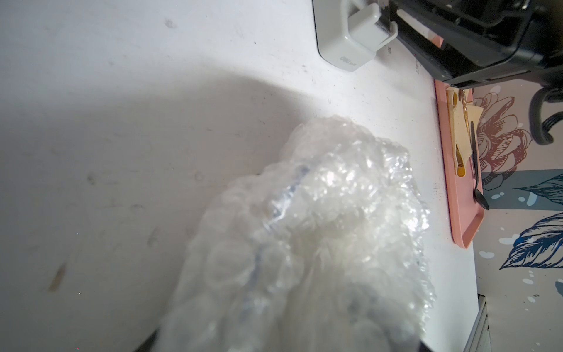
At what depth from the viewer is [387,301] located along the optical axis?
0.238 feet

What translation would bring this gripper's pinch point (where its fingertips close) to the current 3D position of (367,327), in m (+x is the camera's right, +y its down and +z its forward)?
(0.029, -0.002, -0.030)

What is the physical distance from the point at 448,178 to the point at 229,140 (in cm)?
41.5

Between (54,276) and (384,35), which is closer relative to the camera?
(54,276)

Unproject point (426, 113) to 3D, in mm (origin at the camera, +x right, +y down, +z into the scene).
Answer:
(237, -90, 320)

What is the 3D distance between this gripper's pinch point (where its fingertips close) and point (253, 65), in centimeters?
11.3

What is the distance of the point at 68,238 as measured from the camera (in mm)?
69

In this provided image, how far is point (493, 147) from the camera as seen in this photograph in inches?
19.58

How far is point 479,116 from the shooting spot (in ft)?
1.64

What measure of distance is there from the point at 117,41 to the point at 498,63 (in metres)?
0.21

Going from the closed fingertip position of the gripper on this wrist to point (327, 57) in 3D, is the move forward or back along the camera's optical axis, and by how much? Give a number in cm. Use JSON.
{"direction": "forward", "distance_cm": 6.2}

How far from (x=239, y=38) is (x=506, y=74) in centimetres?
17.7

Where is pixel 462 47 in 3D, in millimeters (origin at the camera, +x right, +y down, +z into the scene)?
(118, -76, 128)

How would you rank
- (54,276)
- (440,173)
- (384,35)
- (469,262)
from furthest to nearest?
(469,262) > (440,173) > (384,35) > (54,276)

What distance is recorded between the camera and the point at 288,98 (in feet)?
0.43

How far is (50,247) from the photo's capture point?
0.217 ft

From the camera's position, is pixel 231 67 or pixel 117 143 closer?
pixel 117 143

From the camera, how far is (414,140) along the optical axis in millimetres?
275

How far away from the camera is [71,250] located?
0.226ft

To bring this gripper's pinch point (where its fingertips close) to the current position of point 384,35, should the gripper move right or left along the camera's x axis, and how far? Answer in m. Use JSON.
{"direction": "right", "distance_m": 0.077}

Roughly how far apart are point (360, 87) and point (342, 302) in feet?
0.59

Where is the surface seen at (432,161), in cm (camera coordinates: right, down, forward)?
(25.2, -1.7, 32.5)

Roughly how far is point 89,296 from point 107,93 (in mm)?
71

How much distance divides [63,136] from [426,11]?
19.8 centimetres

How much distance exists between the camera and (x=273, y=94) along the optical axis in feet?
0.41

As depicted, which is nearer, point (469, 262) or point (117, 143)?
point (117, 143)

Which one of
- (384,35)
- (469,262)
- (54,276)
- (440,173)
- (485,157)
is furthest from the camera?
(485,157)
